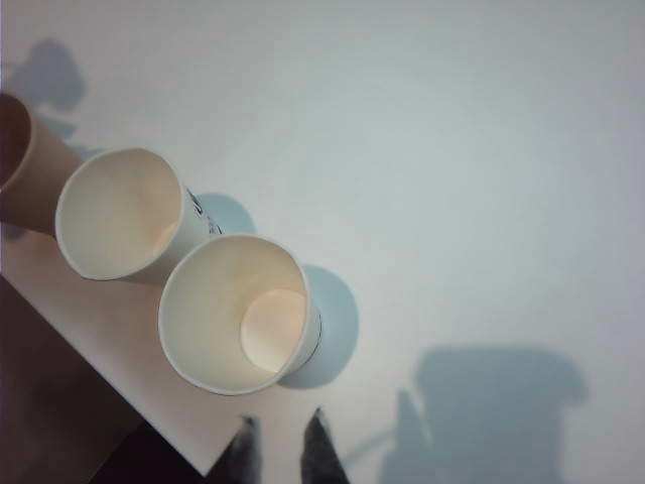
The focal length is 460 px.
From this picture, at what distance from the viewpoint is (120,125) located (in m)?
0.370

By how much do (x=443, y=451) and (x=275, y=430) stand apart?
0.099m

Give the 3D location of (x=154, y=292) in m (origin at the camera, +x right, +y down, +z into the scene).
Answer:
(-0.121, 0.036, 0.320)

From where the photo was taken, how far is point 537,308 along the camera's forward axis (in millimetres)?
275

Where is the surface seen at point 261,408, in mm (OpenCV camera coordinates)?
(-41, 104, 283)

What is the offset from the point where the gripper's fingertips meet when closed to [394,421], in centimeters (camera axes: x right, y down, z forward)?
(4.8, 6.9, 17.3)

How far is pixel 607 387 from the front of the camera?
0.840ft

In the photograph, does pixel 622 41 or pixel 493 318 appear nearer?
pixel 493 318

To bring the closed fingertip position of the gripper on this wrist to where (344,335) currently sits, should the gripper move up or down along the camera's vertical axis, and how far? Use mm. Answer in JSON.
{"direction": "down", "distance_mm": 23}

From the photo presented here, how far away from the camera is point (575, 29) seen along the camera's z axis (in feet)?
1.088

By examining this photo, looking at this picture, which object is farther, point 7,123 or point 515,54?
point 515,54

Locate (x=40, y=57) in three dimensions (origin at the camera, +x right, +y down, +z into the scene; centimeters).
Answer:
(-25.6, -16.3, 40.9)

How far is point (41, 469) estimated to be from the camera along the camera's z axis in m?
1.041

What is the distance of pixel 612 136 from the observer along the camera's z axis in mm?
302

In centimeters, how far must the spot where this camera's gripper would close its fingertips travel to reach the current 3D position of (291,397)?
19.6

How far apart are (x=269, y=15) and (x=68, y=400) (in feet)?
3.499

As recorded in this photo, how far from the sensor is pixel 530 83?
32.4 centimetres

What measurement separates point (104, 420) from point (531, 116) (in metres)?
1.111

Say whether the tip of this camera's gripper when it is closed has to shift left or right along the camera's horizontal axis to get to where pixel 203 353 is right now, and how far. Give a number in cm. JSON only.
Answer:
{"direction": "left", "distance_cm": 5.8}

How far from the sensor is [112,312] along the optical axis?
32.0 centimetres

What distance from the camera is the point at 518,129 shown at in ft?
1.029

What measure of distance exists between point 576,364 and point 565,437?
0.040 m

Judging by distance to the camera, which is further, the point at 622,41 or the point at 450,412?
the point at 622,41

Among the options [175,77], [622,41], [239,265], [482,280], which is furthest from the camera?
[175,77]

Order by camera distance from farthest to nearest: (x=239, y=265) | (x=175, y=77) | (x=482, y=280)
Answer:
1. (x=175, y=77)
2. (x=482, y=280)
3. (x=239, y=265)

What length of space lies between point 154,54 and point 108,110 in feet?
0.201

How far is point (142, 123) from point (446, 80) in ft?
0.780
